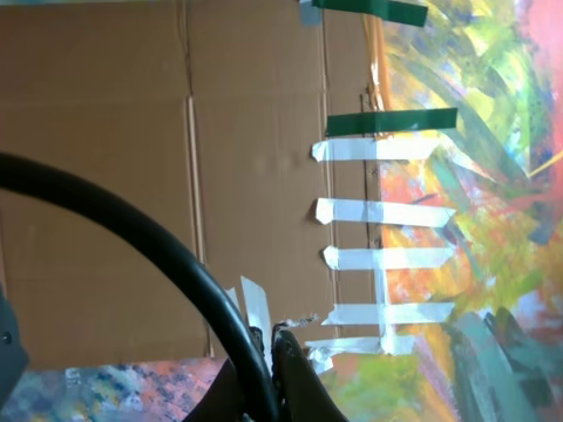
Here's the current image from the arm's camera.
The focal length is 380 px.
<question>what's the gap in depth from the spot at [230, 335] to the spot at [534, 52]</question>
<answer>Seen from the camera, the spot at [534, 52] lies further off than the spot at [230, 335] by about 0.86 m.</answer>
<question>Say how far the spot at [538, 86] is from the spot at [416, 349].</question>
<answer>The distance separating the spot at [538, 86] and the spot at [416, 349] is roughly 0.72 m.</answer>
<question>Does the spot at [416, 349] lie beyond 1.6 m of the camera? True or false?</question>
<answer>False</answer>
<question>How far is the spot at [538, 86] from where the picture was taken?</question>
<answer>The spot at [538, 86] appears at a camera distance of 0.94 m.</answer>
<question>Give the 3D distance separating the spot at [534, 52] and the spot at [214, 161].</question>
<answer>The vector from the spot at [534, 52] to the spot at [214, 161] has a length of 0.82 m.</answer>
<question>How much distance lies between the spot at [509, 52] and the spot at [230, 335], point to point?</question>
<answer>The distance separating the spot at [509, 52] and the spot at [230, 335] is roughly 1.10 m.</answer>
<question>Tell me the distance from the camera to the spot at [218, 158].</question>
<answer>The spot at [218, 158] is at a depth of 0.86 m.</answer>
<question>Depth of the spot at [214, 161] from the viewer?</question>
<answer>The estimated depth of the spot at [214, 161] from the camera is 0.86 m.</answer>
